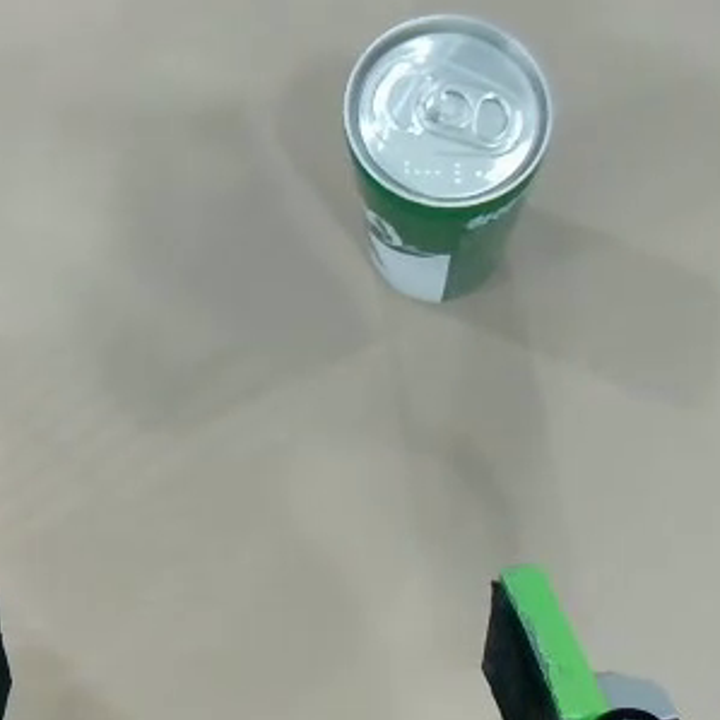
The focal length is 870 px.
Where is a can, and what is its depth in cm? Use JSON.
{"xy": [446, 107], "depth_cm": 20.8}
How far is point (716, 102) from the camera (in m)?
0.32
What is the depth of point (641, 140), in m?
0.32
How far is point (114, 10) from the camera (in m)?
0.37
